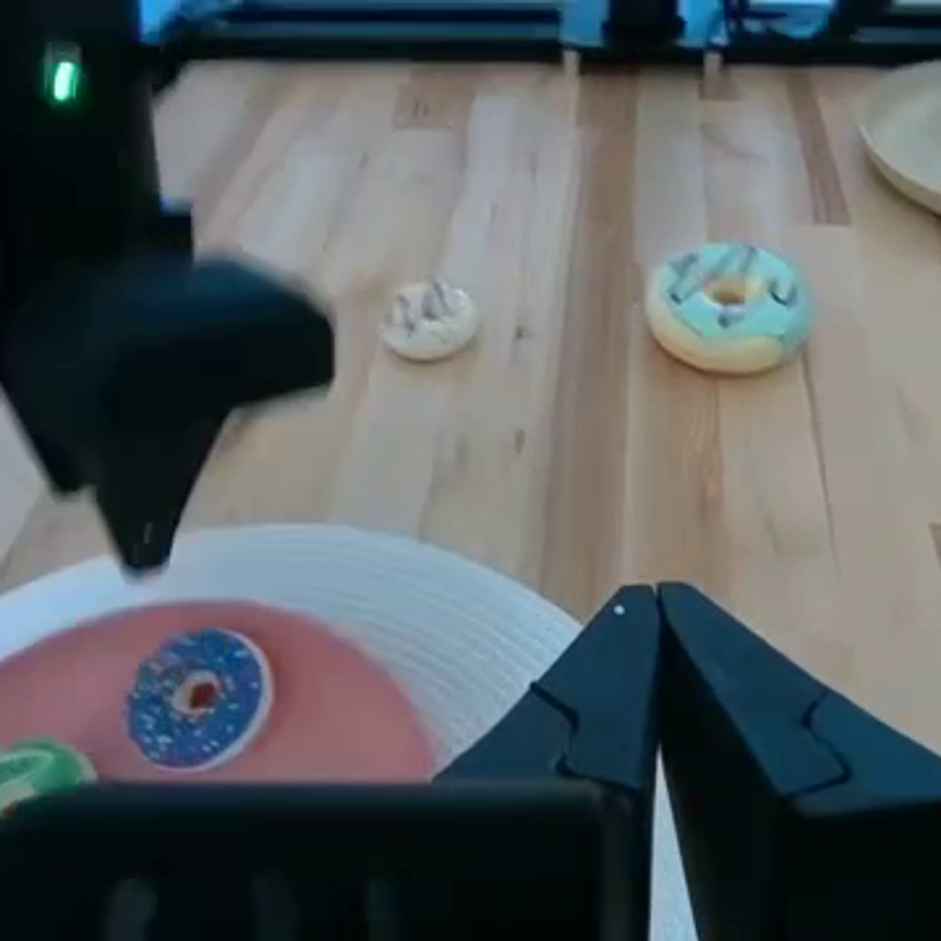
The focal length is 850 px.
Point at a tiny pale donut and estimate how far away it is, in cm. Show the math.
Location: (725, 291)
Edge pixels: (646, 308), (808, 308)
Span in the image = 808 - 646 = 162 px
Physical span: about 7.9 cm
Depth = focal length * physical span / span in the image = 850 * 7.9 / 162 = 41.5 cm
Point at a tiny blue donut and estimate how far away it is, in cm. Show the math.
Location: (197, 704)
Edge pixels: (125, 715), (269, 687)
Span in the image = sqrt((269 - 125)^2 + (715 - 687)^2) = 147 px
Physical span: about 4.8 cm
Depth = focal length * physical span / span in the image = 850 * 4.8 / 147 = 27.8 cm
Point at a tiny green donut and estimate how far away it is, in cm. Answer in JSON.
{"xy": [40, 767], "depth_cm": 27.2}
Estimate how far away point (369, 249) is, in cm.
49.8
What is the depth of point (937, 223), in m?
0.51
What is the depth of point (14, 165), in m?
0.19
